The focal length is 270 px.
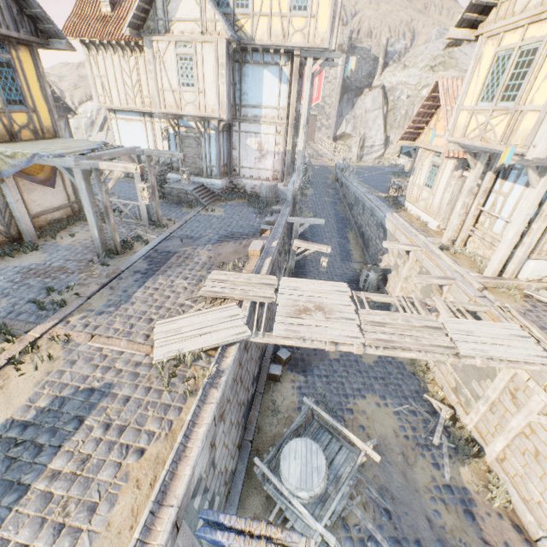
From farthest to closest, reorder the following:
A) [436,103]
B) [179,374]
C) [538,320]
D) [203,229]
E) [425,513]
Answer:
[436,103], [203,229], [538,320], [425,513], [179,374]

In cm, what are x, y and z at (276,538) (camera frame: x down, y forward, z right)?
(353, 364, 4)

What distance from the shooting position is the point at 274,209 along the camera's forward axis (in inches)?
530

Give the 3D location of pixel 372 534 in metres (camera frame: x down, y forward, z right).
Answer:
(5.77, 6.05, 2.18)

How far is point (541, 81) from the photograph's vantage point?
6594 mm

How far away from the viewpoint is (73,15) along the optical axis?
14.2 meters

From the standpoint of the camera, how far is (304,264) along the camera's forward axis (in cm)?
1614

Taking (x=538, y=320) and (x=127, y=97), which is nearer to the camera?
(x=538, y=320)

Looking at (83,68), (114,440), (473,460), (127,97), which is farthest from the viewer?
(83,68)

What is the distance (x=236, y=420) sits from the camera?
6.64 metres

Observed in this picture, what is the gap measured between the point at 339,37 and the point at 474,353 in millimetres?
47953

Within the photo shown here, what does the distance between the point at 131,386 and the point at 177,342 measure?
121cm

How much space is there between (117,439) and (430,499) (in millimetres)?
7316

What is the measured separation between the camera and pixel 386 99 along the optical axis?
4297 centimetres

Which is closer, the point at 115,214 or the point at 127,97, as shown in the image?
the point at 115,214

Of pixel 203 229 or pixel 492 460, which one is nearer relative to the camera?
pixel 492 460

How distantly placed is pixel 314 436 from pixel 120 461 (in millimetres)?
4540

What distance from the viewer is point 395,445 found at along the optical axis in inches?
304

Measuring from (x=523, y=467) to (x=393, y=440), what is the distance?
2857 millimetres

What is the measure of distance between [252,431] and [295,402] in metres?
1.76

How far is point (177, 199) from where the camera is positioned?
14.4m

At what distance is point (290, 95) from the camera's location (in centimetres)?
1366

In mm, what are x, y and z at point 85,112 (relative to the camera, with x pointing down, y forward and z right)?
(-26968, 45781, -31403)
